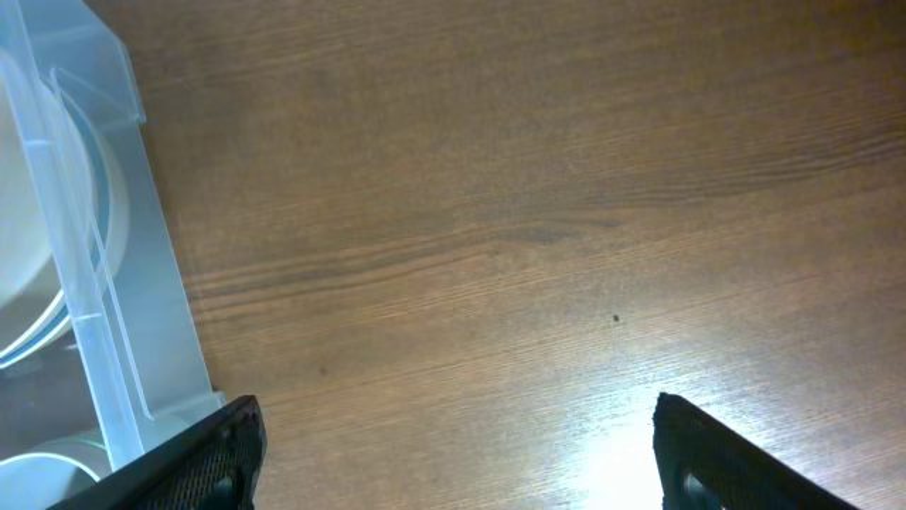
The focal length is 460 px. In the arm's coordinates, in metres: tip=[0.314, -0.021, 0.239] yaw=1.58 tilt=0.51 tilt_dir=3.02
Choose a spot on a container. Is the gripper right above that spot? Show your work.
Container: pixel (102, 373)
Going straight down, the gripper lands at: (426, 325)
Gap right in the picture ~ -0.153 m
Gap up in the picture ~ -0.013 m
Picture right, in the arm's axes = (cos(yaw), sin(yaw)) = (cos(1.58), sin(1.58)) = (-0.009, 1.000)
Picture up, in the arm's axes = (-sin(yaw), cos(yaw)) = (-1.000, -0.009)
Move = gap right * picture right + gap up * picture up = -0.153 * (-0.009, 1.000) + (-0.013) * (-1.000, -0.009) = (0.014, -0.153) m
Goal = tip + move = (0.314, -0.021) + (0.014, -0.153) = (0.328, -0.174) m
Length of the move = sqrt(0.014**2 + (-0.153)**2) = 0.154 m
Lined up (within 0.02 m)? 0.154 >= 0.02, so no
